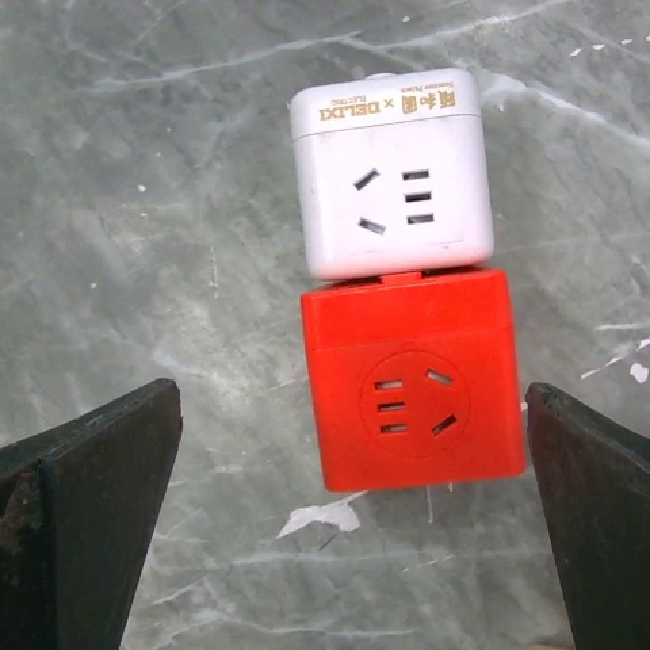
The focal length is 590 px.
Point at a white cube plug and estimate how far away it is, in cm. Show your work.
Location: (385, 127)
Opposite edges: (380, 74), (403, 271)
Size in pixels = √((403 - 380)² + (271 - 74)²) = 198 px
True size ≈ 5.7 cm
Depth = focal length × true size / size in pixels = 590 × 5.7 / 198 = 17.0 cm
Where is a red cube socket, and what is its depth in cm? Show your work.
Location: (408, 332)
Opposite edges: (311, 389), (516, 369)
Size in pixels = √((516 - 311)² + (389 - 369)²) = 206 px
True size ≈ 5.8 cm
Depth = focal length × true size / size in pixels = 590 × 5.8 / 206 = 16.6 cm
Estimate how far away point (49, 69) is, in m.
0.24
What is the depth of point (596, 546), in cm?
10.2
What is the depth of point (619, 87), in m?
0.22
